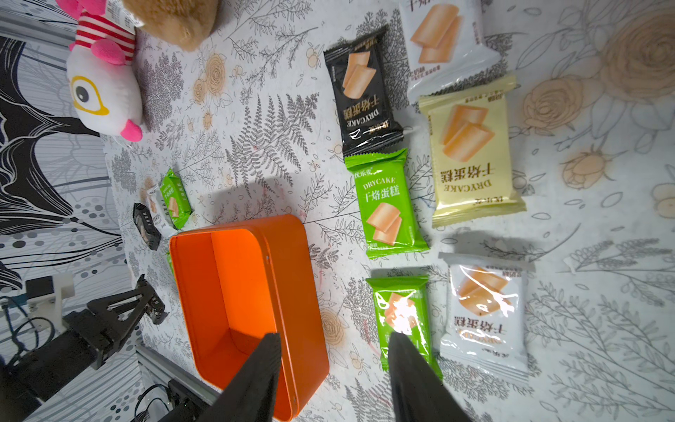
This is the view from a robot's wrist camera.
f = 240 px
Q: The white packet at x=460, y=56, left or right of the fingertips, and how much, in centimetres? Use a full sentence.
A: The arm's lateral step to align the jaws with the white packet at x=460, y=56 is 7.5 cm to the right.
Q: Straight-line distance, gripper fingertips to the black packet at x=371, y=130, in centimetres? Use a full sentence.
A: The Euclidean distance from the gripper fingertips to the black packet at x=371, y=130 is 13.9 cm.
Q: Does the green cookie packet at x=174, y=195 appear on the left or right relative to the tool tip? Use a full sentence.
A: To center on the green cookie packet at x=174, y=195, the arm must translate left.
Q: How far is the white packet at x=460, y=56 from me, looking through this camera, in centimetres? Use a full sentence.
A: The white packet at x=460, y=56 lies at roughly 14.3 cm from the camera.
